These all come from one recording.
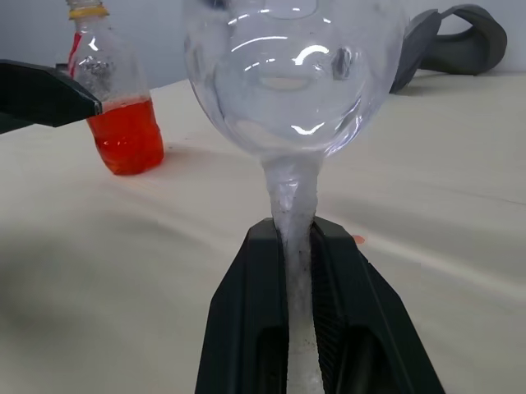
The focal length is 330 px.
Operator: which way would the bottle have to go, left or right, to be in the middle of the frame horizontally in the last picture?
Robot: Right
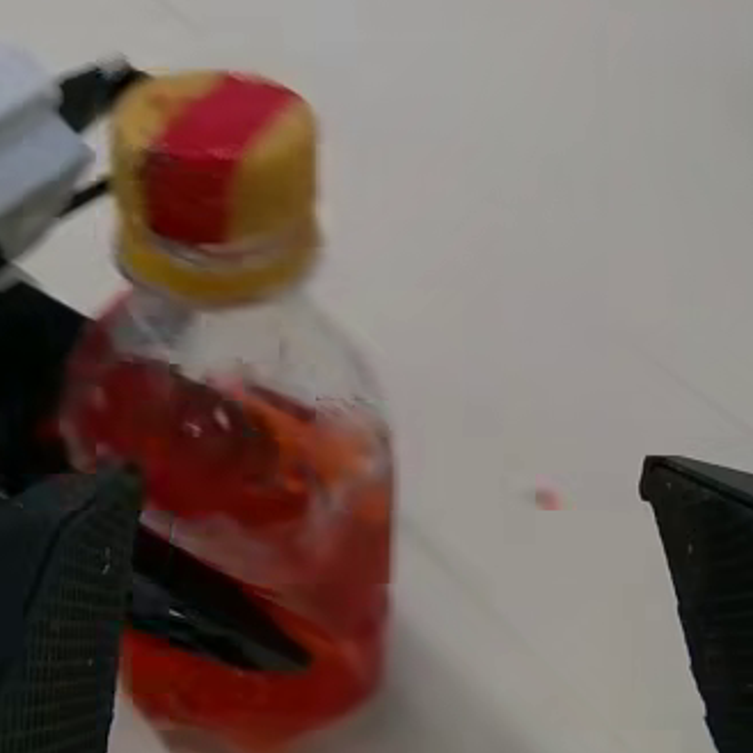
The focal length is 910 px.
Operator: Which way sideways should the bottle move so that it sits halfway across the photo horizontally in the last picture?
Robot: Right
